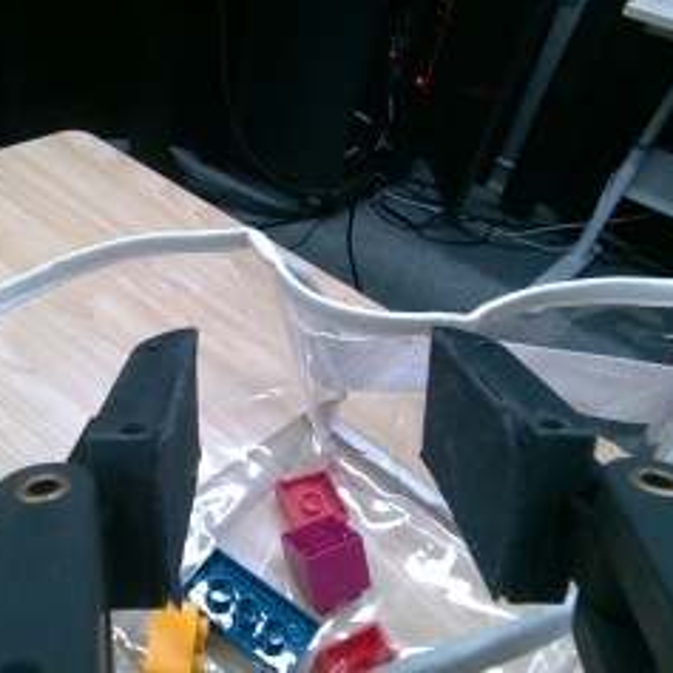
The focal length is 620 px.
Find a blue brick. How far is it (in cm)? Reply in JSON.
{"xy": [248, 603], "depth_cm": 29.2}
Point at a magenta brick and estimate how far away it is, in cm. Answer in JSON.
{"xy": [325, 555], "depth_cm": 29.2}
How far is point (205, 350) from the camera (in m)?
0.431
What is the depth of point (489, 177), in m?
2.050
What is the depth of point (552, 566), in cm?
7.5
